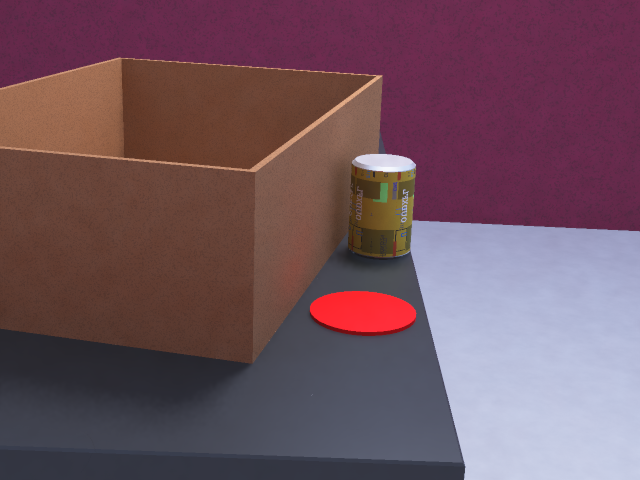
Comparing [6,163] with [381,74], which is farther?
[381,74]

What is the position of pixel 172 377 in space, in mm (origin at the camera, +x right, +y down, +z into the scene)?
(-123, 114, 773)

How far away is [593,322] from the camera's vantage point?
291.5 centimetres

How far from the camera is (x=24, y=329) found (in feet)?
2.784

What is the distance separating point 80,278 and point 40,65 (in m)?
3.192

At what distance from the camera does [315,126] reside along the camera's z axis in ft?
3.084

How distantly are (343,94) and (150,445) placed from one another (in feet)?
2.484

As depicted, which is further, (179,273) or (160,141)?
(160,141)

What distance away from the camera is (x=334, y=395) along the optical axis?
753mm

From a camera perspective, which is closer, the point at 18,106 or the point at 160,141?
the point at 18,106

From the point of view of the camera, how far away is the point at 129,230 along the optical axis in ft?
2.602

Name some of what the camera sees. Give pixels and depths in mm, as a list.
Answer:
- can (381, 206): 1051 mm

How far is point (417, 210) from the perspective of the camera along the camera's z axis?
12.771 feet

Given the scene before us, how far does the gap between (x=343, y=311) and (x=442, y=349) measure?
5.962 ft

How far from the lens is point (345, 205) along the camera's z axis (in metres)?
1.139

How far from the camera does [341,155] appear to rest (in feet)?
3.553

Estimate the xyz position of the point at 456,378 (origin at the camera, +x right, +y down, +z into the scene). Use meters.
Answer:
(0.368, 0.373, 2.507)

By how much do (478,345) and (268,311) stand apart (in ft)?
6.444
